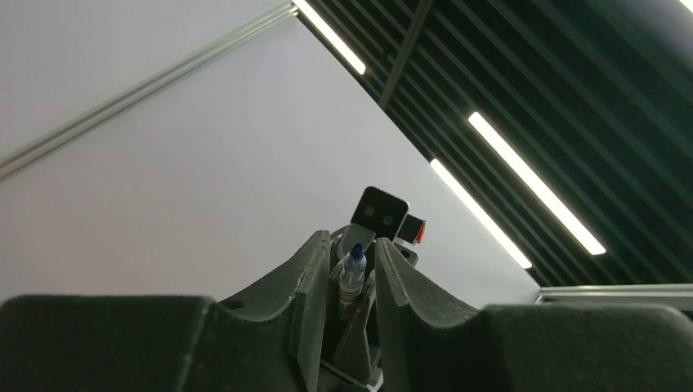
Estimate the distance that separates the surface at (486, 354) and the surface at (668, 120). Roughly 191.3 centimeters.
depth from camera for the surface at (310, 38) I'd estimate 98.0 centimeters.
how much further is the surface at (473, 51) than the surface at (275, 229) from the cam About 105.9 centimeters.
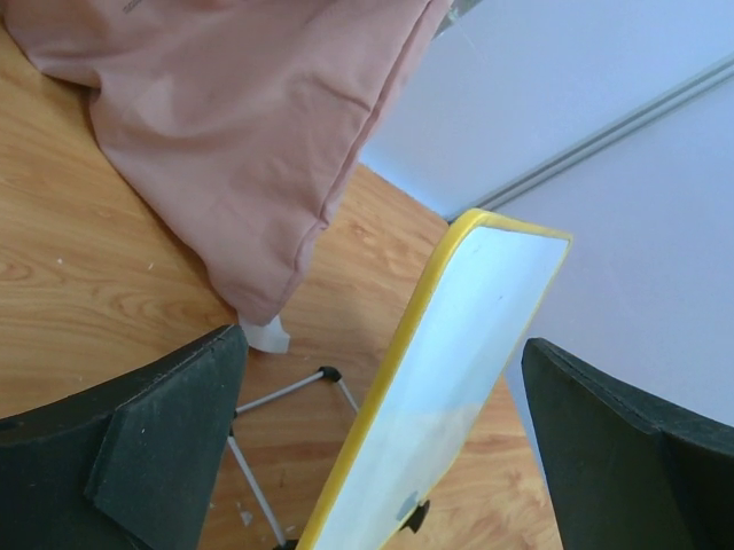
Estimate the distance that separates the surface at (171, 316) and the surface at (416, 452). Roughly 19.9 centimeters.
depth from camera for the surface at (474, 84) I'd estimate 73.8 centimeters.
